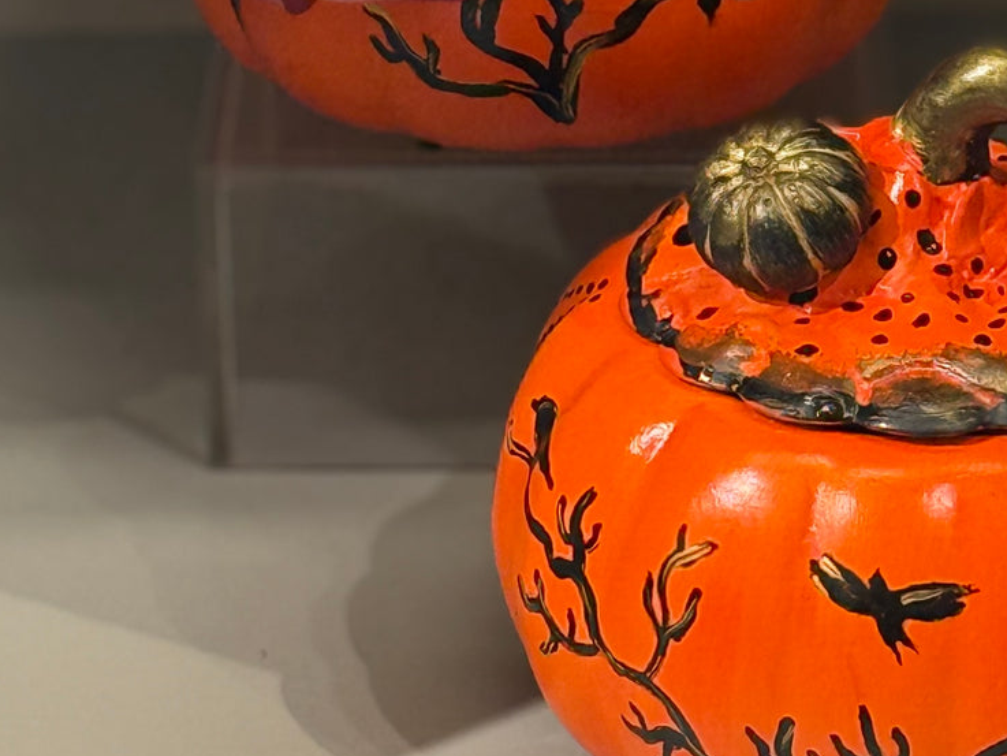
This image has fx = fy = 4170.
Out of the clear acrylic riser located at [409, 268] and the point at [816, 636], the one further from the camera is the clear acrylic riser located at [409, 268].
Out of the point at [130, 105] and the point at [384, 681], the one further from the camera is the point at [130, 105].
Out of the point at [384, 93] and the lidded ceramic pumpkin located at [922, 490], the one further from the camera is the point at [384, 93].
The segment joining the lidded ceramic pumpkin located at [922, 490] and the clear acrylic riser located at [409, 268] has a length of 268 millimetres.
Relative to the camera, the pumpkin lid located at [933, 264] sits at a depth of 986 millimetres.
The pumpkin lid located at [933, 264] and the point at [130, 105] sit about 471 millimetres from each other.
